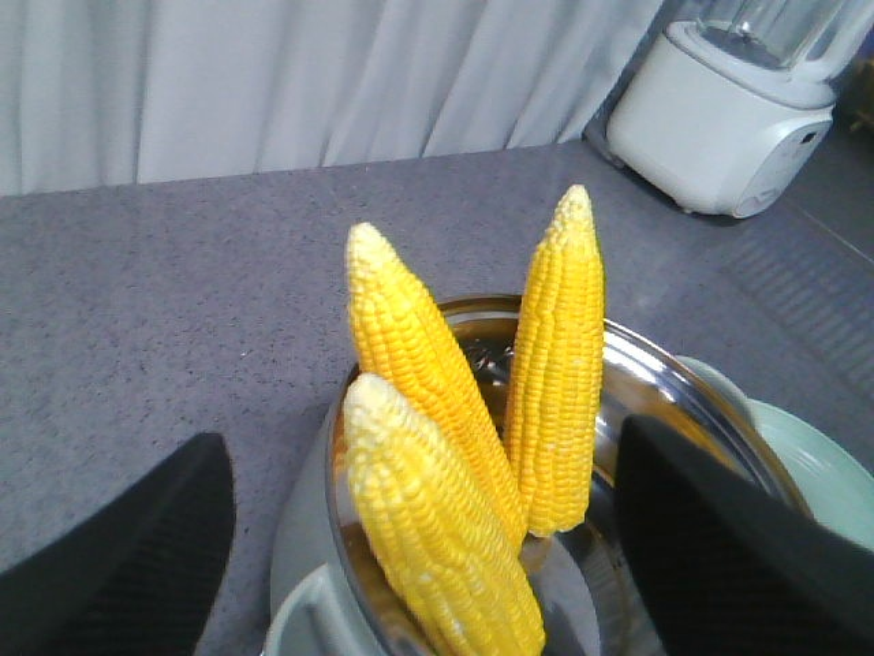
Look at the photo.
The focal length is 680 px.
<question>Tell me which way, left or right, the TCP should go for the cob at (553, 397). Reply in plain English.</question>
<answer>That's right.</answer>
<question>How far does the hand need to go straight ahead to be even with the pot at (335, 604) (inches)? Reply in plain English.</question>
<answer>Still 3.5 inches.</answer>
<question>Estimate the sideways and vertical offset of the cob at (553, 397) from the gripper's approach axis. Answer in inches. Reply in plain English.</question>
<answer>It's 2.8 inches right and 4.0 inches down in the gripper's frame.</answer>
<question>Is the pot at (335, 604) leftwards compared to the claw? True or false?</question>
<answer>true</answer>
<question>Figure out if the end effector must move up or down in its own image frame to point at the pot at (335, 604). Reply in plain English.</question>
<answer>Down, as the camera sees it.</answer>
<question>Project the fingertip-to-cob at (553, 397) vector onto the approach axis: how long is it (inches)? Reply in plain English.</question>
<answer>7.9 inches.</answer>
